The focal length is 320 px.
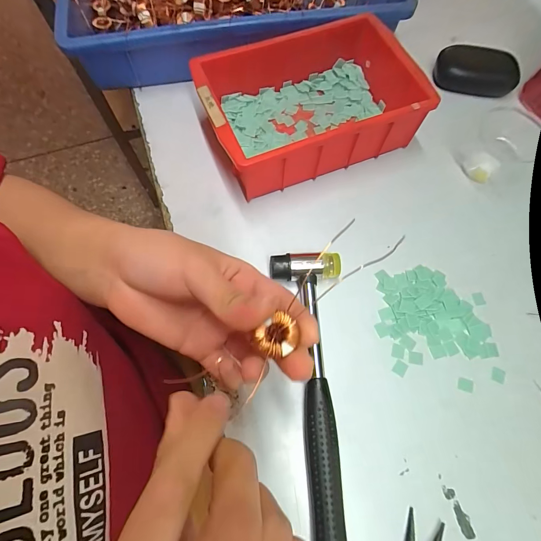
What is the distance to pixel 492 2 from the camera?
44.7cm

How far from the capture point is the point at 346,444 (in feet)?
0.82

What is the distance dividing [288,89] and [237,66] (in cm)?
6.8

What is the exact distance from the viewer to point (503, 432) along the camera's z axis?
9.64 inches

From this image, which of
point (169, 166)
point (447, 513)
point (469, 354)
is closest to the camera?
point (447, 513)

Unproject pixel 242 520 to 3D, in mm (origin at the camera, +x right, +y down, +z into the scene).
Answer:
(-9, 77, 99)

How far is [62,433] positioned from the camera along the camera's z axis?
0.16 m

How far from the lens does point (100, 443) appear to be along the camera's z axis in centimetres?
17.5

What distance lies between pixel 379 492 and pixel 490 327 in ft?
0.53

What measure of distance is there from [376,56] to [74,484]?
435 millimetres

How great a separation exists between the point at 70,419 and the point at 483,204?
0.38 metres

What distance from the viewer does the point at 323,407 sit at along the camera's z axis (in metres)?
0.23

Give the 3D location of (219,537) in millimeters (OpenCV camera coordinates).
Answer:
(-15, 79, 96)

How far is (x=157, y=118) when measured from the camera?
35.3 centimetres

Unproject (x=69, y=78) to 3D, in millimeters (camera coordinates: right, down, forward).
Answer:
(-805, -772, 1293)

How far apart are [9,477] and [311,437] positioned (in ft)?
0.56

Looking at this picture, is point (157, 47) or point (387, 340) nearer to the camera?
point (387, 340)

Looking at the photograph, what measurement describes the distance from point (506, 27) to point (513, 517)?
597mm

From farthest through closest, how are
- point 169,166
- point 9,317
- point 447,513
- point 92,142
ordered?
1. point 92,142
2. point 169,166
3. point 447,513
4. point 9,317

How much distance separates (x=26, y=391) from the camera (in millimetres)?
153

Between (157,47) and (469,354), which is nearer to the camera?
(469,354)

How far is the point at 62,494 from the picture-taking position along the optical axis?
0.15 metres

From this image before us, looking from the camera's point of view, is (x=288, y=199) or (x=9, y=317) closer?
(x=9, y=317)
